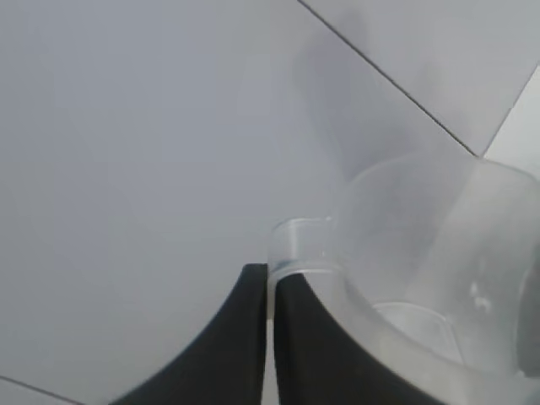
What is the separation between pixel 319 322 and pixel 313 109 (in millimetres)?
359

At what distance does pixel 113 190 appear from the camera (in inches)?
15.69

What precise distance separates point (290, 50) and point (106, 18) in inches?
6.48

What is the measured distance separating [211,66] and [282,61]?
0.226ft

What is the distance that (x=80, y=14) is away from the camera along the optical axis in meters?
0.366

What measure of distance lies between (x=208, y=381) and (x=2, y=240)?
1.295 ft

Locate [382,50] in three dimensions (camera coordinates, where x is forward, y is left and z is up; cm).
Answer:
(45.4, -11.1, 14.7)

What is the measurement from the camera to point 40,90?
1.207 ft

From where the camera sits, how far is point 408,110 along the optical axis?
18.40 inches

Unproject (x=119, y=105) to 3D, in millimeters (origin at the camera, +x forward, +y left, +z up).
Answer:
(378, 135, 75)

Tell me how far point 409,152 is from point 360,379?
1.409 ft

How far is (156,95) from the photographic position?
38.3 cm

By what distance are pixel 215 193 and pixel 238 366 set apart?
0.333m

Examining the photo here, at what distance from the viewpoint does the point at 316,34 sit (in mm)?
427

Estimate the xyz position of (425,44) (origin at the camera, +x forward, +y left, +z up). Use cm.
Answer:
(46.8, -16.0, 15.7)

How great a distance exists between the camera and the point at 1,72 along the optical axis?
1.188 feet

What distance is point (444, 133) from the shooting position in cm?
48.3

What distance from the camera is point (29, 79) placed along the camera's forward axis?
1.197ft
